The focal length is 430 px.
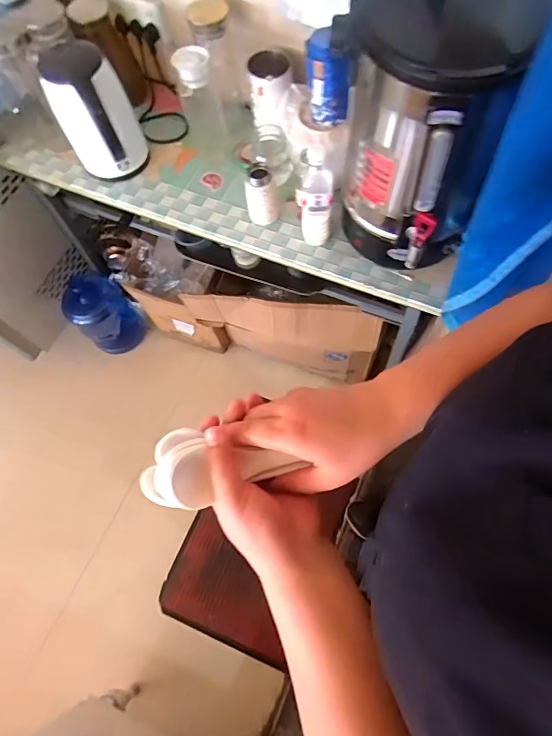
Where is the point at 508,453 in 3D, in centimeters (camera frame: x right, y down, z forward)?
(12.4, 4.5, 21.7)

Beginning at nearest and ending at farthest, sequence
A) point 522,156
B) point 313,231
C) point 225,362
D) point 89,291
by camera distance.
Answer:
point 522,156 → point 313,231 → point 89,291 → point 225,362

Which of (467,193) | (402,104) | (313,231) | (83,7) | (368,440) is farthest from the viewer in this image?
(83,7)

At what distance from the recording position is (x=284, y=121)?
1.006 m

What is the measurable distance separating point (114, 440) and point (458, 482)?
172.6cm

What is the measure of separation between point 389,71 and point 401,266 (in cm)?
41.2

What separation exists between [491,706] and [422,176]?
27.16 inches

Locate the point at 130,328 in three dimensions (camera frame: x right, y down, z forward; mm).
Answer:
(-561, -157, 1780)

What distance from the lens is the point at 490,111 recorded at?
0.544m

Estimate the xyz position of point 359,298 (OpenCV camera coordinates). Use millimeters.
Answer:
(228, -183, 1121)

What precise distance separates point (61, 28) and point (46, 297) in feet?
2.851

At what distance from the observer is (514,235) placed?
645 millimetres

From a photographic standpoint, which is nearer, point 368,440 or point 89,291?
point 368,440

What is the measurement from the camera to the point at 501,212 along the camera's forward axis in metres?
0.607

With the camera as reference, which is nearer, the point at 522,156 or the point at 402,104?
the point at 522,156

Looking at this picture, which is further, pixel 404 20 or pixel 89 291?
pixel 89 291

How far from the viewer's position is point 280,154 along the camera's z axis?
1035 mm

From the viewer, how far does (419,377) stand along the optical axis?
32.0 centimetres

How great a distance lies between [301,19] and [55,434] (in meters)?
1.674

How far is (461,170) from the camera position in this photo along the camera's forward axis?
2.120ft

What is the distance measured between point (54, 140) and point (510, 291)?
114.4cm

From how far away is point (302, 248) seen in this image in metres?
0.999

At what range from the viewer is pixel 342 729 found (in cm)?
27.5
